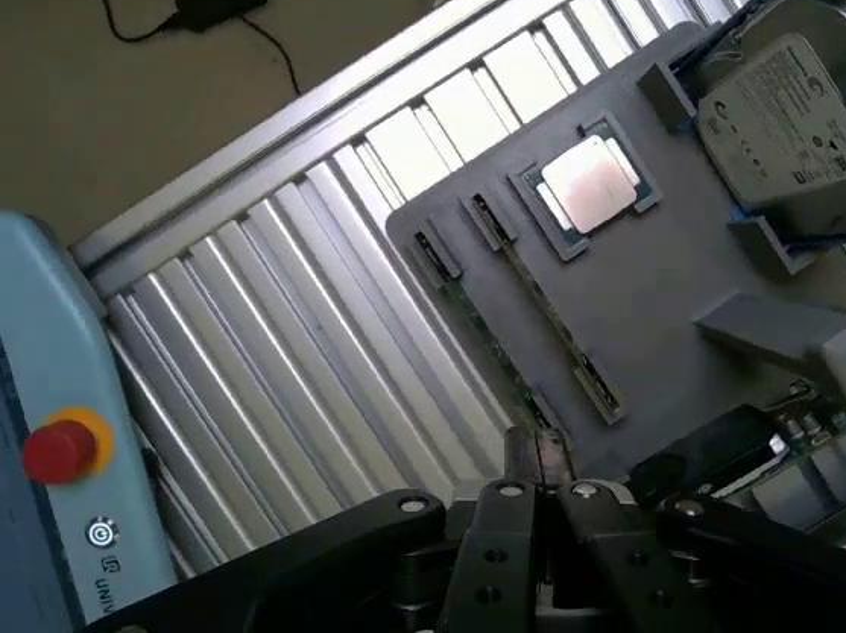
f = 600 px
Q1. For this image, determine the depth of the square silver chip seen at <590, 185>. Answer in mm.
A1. Around 317 millimeters

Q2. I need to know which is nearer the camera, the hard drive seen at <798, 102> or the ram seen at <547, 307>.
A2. The hard drive

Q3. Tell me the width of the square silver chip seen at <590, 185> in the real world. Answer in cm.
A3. Around 3.8 centimeters

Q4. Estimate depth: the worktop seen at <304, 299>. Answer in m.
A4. Around 0.344 meters

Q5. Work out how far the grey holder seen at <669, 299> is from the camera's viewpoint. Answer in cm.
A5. Around 33.2 centimeters

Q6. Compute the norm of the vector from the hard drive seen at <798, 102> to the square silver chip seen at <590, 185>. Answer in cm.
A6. Around 11.1 centimeters

